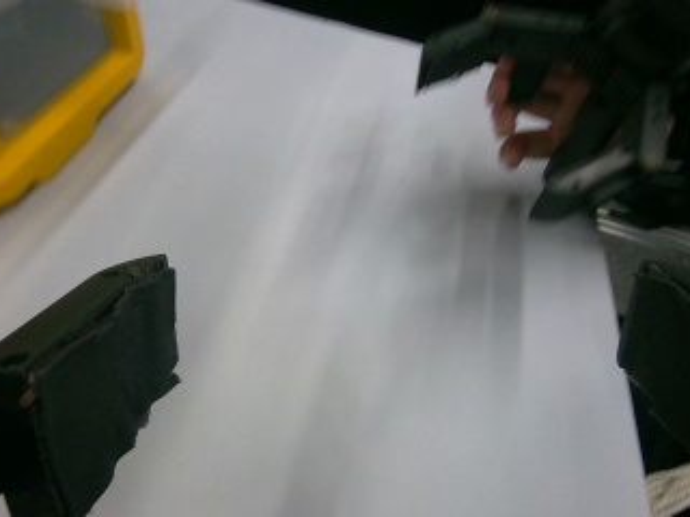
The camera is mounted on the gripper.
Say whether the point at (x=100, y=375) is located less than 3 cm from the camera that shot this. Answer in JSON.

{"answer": false}

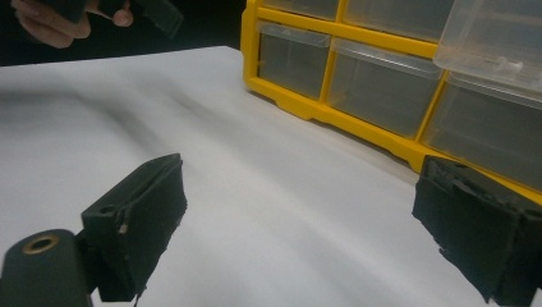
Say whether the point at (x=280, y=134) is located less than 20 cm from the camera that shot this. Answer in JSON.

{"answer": false}

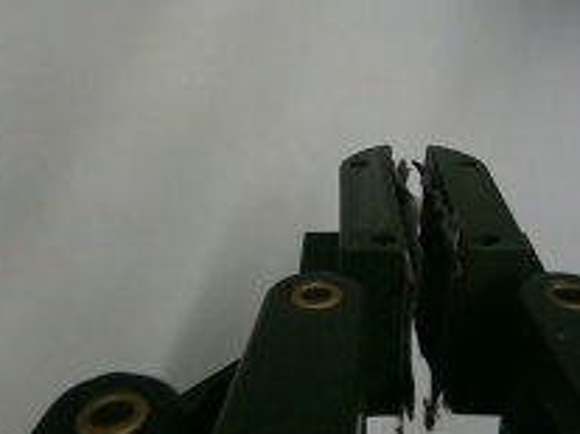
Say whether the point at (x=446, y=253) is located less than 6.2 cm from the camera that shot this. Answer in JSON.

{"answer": false}

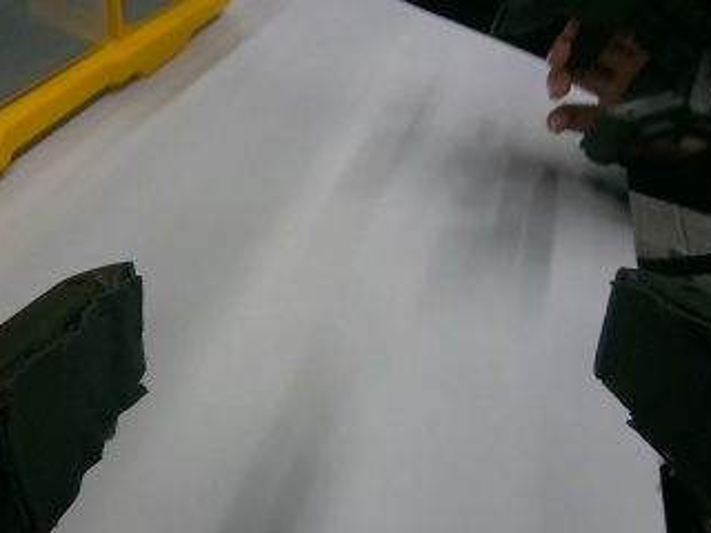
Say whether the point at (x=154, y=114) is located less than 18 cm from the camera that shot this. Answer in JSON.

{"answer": false}

